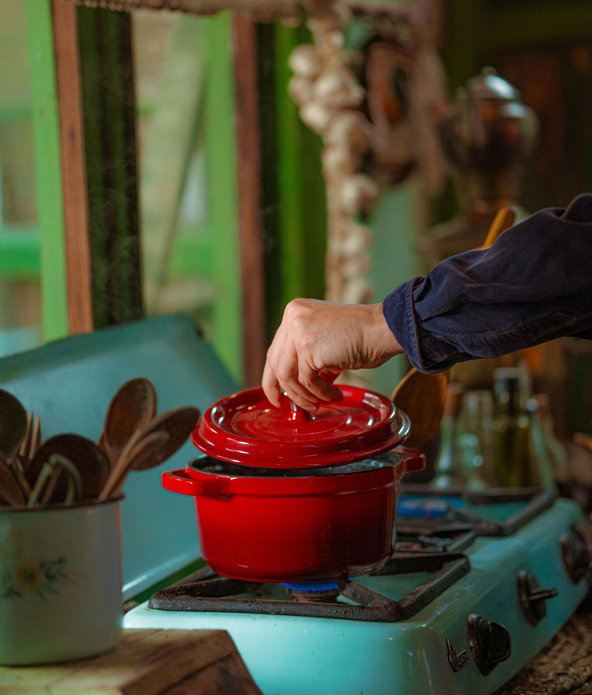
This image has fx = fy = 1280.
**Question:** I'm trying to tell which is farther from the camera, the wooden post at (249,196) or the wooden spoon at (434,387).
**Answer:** the wooden post

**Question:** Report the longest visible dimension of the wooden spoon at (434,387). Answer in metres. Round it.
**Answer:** 0.3 m

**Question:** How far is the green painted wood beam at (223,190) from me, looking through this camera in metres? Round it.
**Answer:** 2.3 m

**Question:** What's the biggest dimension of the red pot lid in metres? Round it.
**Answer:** 0.2 m

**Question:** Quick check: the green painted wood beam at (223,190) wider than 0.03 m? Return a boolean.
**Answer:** true

